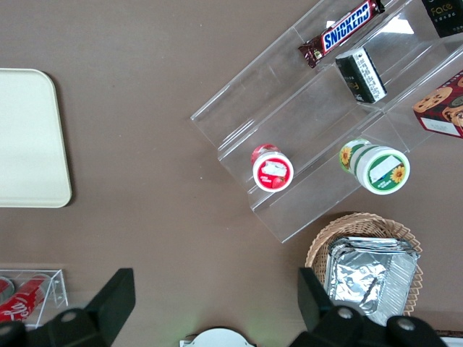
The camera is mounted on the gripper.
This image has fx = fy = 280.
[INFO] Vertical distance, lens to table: 21 in
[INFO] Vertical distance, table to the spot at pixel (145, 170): 0 in
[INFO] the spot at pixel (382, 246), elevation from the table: 3 in
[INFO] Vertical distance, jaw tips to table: 16 in
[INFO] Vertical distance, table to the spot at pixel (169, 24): 0 in
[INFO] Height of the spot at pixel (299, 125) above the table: 3 in
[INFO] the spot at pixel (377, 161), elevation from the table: 9 in
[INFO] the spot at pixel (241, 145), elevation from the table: 3 in
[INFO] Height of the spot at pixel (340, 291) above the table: 3 in
